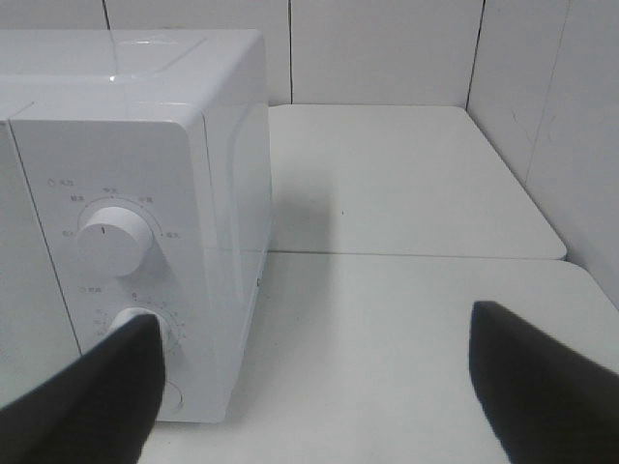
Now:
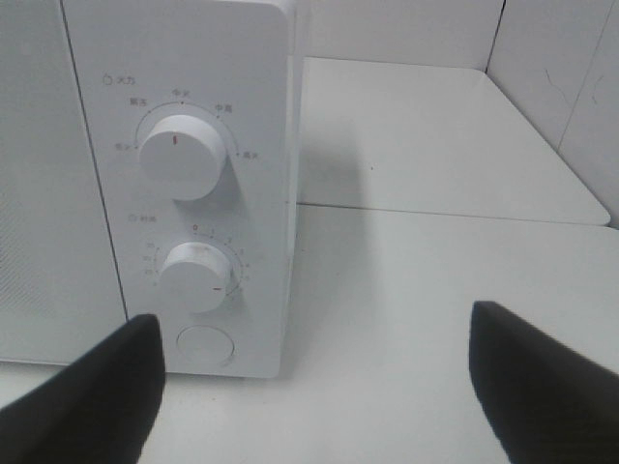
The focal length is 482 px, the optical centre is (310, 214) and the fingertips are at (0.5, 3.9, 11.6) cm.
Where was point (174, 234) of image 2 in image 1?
[117, 301]
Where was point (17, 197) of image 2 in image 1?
out of view
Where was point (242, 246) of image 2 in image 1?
[175, 309]
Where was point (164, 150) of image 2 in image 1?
[96, 238]
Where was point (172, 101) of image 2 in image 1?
[104, 196]
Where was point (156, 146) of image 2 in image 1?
[89, 235]
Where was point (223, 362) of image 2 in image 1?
[174, 409]
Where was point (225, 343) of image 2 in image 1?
[174, 392]
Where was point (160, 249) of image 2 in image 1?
[107, 314]
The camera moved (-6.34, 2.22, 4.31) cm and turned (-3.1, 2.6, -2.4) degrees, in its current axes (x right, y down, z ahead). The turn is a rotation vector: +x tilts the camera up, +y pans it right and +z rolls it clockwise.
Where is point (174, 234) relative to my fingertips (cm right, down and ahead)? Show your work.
In image 1: (117, 301)
Lens distortion: small
Without the rotation = (117, 301) rotated by (3.1, -2.6, 2.4) degrees = (90, 267)
Disparity in x = 90 - 174 = -84 px
Pixels from centre = 90 - 310 = -220 px
Depth = (focal length * move right - pixels from centre * move ahead) / disparity = (482 * (-6.34) - (-220) * 4.31) / (-84) = (-3055.88 - (-948.2)) / (-84) = -2107.68 / (-84) = 25.1 cm
Right of the camera = (x - centre x) * depth / focal length = (174 - 310) * 25.1 / 482 = -7.1 cm
Down from the camera = (y - centre y) * depth / focal length = (234 - 214) * 25.1 / 482 = 1.0 cm
From the fingertips = (right, down, depth) - fingertips = (-7.1, 1.0, 25.1) - (0.5, 3.9, 11.6) = (-7.6, -2.9, 13.5) cm
Is that point where the fingertips would close? no
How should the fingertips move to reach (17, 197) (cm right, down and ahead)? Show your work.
In image 1: out of view, so can't triangulate
Depth: about 25.3 cm
Right of the camera: about -15.1 cm
Down from the camera: about -0.9 cm
From the fingertips = (right, down, depth) - fingertips = (-15.1, -0.9, 25.3) - (0.5, 3.9, 11.6) = (-15.6, -4.8, 13.7) cm
Is that point where the fingertips would close? no
